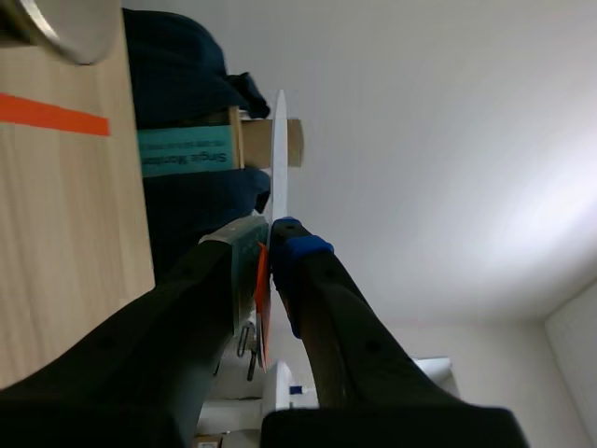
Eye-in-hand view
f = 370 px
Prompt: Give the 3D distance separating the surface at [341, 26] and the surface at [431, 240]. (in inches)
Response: 39.3

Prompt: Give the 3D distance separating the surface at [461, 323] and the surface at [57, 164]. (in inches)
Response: 95.3

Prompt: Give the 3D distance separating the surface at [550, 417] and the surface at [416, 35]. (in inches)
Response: 87.5

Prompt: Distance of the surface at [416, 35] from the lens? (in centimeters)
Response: 92.7

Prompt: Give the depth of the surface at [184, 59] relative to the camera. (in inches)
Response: 20.0

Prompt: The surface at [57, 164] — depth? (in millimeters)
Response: 301

